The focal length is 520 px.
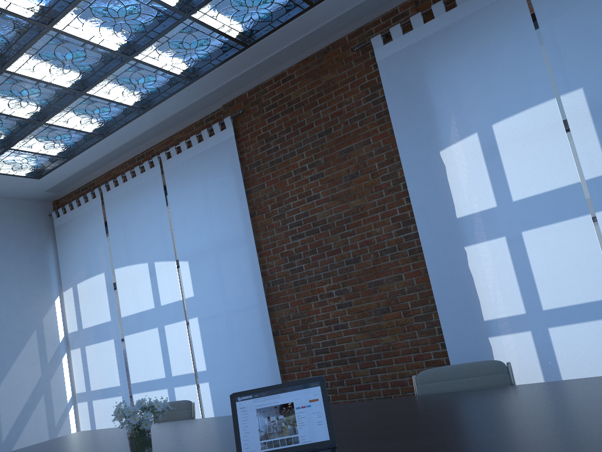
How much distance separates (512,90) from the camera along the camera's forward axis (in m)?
4.13

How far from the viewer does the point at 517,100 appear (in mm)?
4112

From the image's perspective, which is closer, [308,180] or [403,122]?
[403,122]

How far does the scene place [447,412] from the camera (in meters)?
2.26

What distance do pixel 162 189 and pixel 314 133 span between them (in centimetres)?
226

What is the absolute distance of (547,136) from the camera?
13.1 ft

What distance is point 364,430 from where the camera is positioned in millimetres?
2244

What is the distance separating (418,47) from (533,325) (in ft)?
8.35

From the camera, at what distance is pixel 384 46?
15.7 feet

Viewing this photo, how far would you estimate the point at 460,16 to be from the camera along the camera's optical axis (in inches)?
173

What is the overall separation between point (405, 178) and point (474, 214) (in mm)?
697

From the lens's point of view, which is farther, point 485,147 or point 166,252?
point 166,252

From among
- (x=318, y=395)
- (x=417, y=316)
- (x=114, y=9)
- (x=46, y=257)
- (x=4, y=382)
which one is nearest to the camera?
(x=318, y=395)

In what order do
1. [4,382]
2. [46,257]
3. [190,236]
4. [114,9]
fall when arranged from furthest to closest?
[46,257], [4,382], [190,236], [114,9]

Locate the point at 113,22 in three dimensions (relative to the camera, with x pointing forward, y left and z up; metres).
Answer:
(4.25, 1.53, 1.83)

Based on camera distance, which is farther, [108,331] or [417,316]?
[108,331]

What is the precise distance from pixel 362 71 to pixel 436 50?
77 centimetres

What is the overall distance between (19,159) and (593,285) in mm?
6310

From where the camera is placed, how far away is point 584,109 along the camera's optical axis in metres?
3.84

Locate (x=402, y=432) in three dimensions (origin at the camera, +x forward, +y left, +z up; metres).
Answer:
(2.05, -0.40, -0.73)

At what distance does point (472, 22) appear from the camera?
4320mm

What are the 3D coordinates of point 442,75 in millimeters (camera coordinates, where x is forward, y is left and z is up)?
(4463, -1211, 1470)

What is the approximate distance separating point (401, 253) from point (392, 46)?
188 cm
